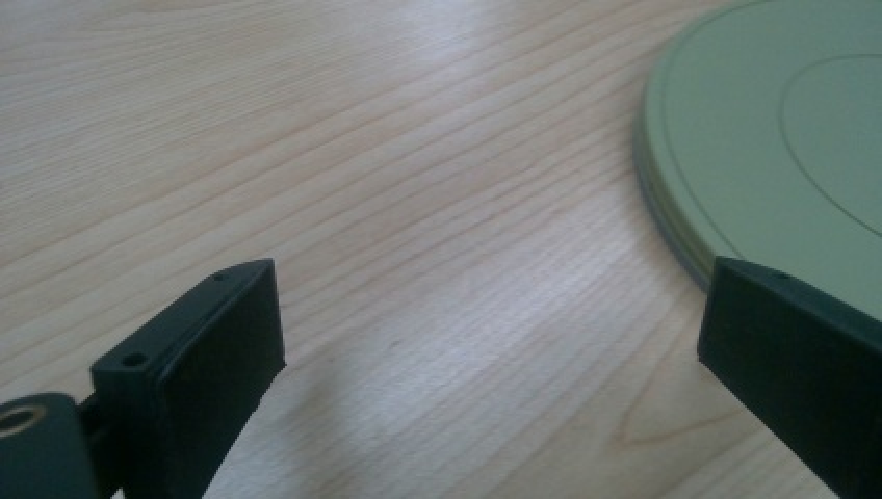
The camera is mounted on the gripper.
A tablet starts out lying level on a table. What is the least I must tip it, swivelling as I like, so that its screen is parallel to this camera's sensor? About 29 degrees.
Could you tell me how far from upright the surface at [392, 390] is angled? About 90 degrees.
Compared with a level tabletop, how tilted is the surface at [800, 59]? About 1 degree.
